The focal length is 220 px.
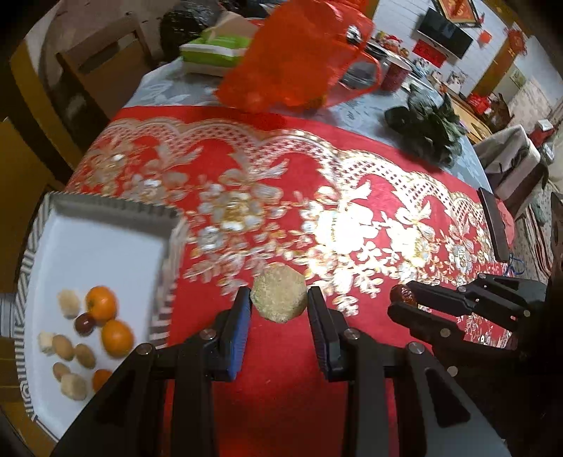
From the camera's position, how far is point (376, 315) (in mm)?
190

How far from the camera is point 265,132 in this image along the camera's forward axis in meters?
0.257

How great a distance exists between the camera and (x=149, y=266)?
0.579 ft

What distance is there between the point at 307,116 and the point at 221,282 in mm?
265

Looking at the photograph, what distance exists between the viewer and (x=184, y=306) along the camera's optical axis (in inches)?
6.76

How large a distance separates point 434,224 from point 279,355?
0.260 m

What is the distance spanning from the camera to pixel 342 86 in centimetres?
27.4

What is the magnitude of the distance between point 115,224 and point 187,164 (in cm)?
10.8

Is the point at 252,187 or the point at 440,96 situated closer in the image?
the point at 252,187

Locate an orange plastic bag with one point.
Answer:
(299, 60)

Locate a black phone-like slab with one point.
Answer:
(494,225)

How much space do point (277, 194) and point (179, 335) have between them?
0.169 meters

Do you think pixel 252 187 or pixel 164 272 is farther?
pixel 252 187

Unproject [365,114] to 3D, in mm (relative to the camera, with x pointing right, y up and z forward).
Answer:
(157, 223, 327)

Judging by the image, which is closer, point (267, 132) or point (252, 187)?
point (252, 187)

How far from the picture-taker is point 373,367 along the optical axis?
5.7 cm

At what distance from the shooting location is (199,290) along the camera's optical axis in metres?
0.179

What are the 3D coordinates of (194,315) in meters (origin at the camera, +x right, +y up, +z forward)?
(-0.075, -0.069, 0.170)

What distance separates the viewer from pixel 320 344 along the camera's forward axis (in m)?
0.078

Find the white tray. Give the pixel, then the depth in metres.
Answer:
[102, 243], 0.175 metres
